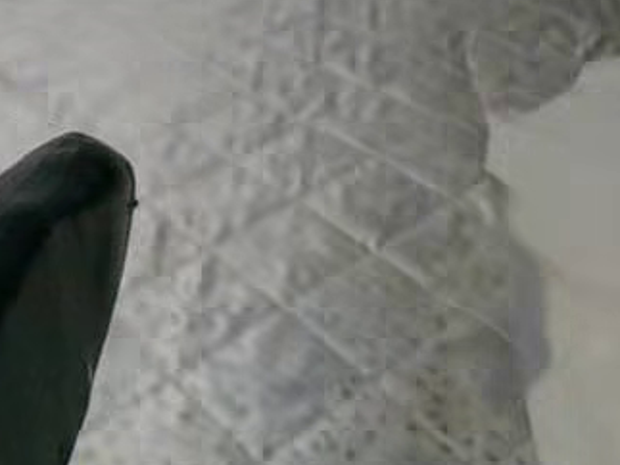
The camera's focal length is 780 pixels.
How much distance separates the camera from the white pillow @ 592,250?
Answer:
0.474 metres.
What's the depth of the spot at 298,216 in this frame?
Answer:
0.702 metres.
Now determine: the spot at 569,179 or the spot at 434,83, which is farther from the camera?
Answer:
The spot at 434,83.
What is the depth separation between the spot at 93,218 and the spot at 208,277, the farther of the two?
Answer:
0.569 metres.
